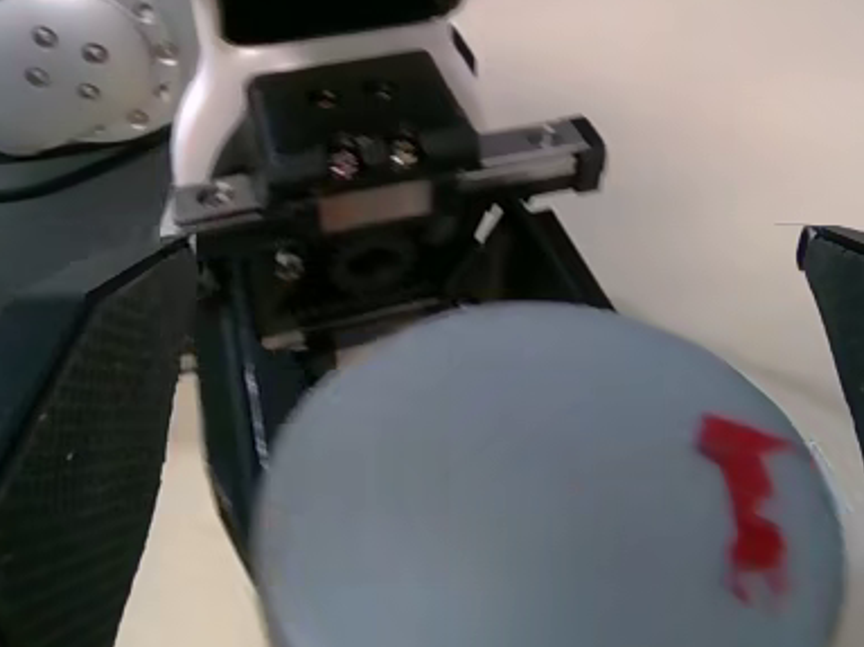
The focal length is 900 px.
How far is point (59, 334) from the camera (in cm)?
6.9
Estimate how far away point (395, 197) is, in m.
0.142
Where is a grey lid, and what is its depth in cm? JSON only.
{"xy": [551, 515], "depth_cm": 7.3}
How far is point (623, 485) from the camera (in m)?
0.074
